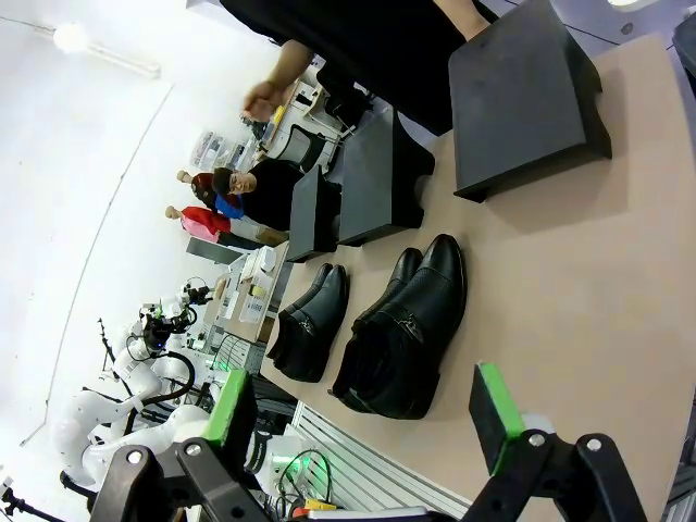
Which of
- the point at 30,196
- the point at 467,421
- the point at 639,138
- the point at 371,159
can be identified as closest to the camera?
the point at 639,138

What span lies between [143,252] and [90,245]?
699 mm

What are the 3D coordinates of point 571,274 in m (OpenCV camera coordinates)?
(0.240, 0.006, 0.379)

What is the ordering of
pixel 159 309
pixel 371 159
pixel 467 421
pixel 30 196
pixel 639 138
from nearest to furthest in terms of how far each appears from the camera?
pixel 639 138
pixel 467 421
pixel 371 159
pixel 159 309
pixel 30 196

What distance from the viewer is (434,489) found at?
1.940 feet

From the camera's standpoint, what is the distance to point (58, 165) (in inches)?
150.82

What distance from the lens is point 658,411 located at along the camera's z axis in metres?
0.24

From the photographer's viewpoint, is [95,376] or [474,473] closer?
[474,473]

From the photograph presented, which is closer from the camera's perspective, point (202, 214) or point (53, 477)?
point (53, 477)

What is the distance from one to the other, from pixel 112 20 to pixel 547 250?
212.33 inches

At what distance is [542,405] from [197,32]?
16.543 ft

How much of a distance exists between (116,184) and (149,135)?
0.82 m

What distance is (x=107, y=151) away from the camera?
424.1 cm

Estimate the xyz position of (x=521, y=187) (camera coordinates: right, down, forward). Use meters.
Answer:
(0.235, -0.111, 0.495)

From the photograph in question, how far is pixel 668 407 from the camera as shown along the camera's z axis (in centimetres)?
23.2

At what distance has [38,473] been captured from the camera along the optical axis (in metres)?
2.57

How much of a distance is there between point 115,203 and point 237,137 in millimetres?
1996

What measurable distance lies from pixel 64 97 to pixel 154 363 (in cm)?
483.9

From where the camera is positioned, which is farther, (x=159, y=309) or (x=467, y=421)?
(x=159, y=309)

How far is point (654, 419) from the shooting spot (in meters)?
0.24

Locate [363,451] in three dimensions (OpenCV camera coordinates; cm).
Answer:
(3.3, 41.3, 82.3)

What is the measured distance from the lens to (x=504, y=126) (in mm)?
445

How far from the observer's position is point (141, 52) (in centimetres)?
411.0
